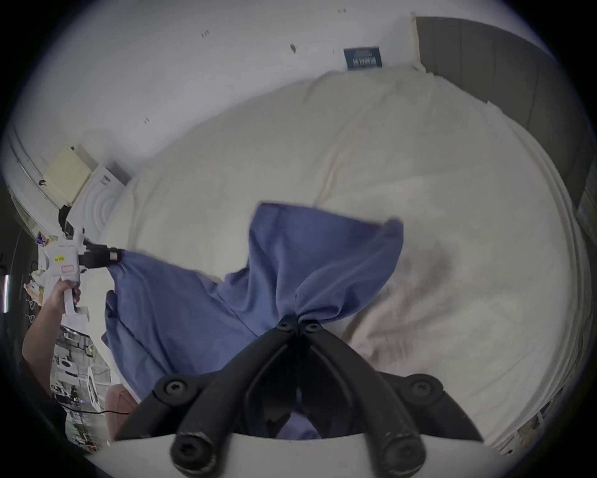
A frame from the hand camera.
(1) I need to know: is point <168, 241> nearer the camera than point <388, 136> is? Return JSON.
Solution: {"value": false}
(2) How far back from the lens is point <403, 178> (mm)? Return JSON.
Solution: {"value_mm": 186}
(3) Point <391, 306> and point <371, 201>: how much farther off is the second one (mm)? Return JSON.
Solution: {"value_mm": 49}
